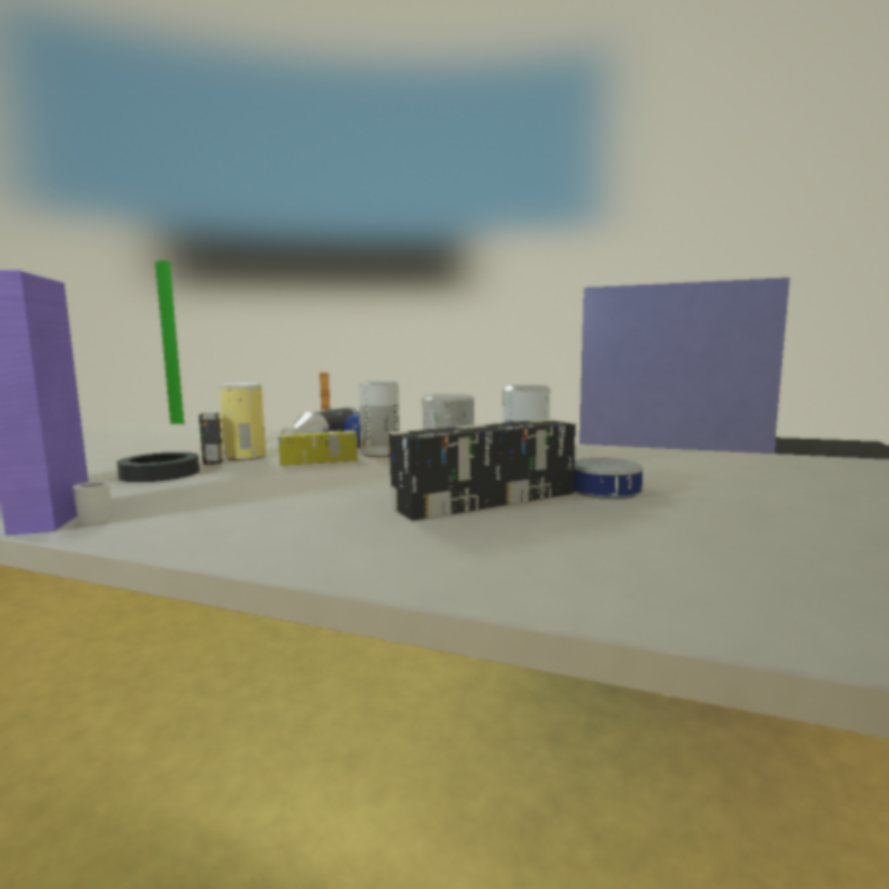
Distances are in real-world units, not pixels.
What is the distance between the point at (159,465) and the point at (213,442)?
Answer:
About 116 millimeters.
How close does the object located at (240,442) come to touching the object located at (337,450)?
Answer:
About 55 millimeters.
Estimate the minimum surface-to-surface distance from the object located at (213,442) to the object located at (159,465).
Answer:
About 17 millimeters.
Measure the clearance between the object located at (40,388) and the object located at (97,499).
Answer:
About 9 millimeters.
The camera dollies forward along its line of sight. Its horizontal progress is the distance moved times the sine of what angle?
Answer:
About 80 deg.
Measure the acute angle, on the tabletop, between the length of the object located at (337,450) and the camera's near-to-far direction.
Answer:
About 74 deg.
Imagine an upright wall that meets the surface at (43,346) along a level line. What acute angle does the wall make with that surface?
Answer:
About 0 deg.
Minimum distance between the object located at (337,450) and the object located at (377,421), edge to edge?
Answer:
About 17 millimeters.
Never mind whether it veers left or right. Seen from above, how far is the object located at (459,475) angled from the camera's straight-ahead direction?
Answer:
About 62 deg.
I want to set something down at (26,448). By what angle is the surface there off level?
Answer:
About 90 deg.
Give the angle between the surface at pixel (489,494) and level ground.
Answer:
About 90 deg.
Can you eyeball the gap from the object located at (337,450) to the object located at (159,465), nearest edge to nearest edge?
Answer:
About 113 millimeters.
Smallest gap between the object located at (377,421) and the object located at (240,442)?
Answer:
About 157 millimeters.
